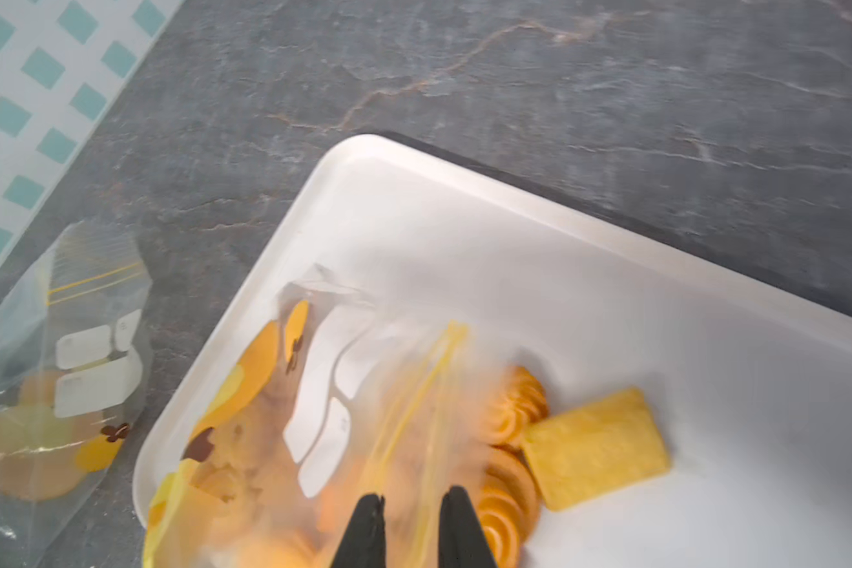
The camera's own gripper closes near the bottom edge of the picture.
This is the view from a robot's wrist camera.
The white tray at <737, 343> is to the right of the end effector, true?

Yes.

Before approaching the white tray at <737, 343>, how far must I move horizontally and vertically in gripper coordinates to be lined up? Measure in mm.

149 right and 24 down

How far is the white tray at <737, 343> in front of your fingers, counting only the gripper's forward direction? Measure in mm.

103

